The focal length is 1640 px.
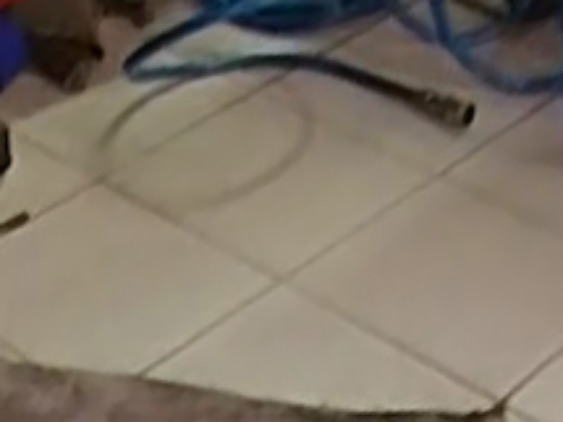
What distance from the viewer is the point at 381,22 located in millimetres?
1617

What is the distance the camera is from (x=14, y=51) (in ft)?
5.042

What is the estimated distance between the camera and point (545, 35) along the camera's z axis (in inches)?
62.56

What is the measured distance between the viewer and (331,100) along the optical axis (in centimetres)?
148.5

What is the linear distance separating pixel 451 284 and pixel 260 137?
0.801 feet

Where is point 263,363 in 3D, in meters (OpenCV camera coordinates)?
(-0.013, 0.110, 1.197)

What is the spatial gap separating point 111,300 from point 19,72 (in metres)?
0.335

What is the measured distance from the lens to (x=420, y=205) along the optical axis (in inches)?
53.38

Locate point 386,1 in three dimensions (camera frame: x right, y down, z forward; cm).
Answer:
(10.0, -20.3, 162.0)

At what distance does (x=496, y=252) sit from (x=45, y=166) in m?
0.374

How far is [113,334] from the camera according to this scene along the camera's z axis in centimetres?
119.7

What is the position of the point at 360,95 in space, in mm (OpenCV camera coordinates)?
(70, -103, 1495)

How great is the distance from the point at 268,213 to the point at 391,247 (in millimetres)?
107

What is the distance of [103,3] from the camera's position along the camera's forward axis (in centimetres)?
167.5

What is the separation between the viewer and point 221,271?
4.190 ft

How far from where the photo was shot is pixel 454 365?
1185mm
